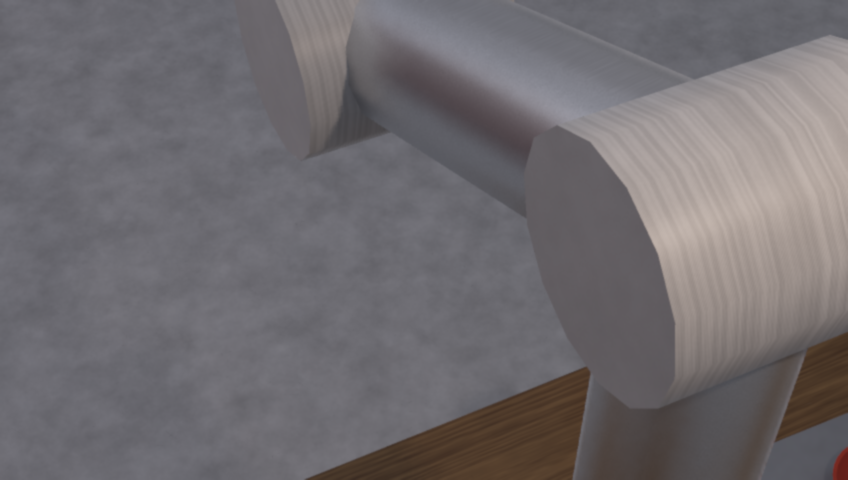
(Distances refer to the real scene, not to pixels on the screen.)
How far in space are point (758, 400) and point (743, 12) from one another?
218.5cm

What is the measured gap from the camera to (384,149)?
93.78 inches

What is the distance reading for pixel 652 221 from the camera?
46.2 cm

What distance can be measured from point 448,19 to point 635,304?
0.663 ft

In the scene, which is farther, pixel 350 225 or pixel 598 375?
pixel 350 225

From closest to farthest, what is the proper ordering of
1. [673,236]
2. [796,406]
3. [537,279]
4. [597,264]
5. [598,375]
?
[673,236]
[597,264]
[598,375]
[796,406]
[537,279]

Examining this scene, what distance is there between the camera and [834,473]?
3.717ft

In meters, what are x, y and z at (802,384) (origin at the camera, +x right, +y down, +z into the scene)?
(0.326, 0.124, 1.226)

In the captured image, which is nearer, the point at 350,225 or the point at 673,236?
the point at 673,236

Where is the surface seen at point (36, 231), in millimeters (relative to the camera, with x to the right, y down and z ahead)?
(-613, -13, 2256)

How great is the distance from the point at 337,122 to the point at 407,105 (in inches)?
2.74

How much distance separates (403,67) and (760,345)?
0.231 metres

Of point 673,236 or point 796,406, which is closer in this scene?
point 673,236

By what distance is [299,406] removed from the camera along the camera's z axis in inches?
79.53

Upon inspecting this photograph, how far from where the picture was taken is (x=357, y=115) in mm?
707

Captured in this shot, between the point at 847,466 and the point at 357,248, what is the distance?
3.861ft

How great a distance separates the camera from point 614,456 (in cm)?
60.1

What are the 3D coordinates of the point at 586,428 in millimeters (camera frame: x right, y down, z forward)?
(71, 82, 622)

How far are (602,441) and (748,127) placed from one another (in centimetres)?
17.7

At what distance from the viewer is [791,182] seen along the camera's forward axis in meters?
0.476

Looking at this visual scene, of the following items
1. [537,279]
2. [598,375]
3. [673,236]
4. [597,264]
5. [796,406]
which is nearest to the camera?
[673,236]

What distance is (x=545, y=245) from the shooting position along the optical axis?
0.546m

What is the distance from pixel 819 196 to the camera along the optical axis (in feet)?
1.564
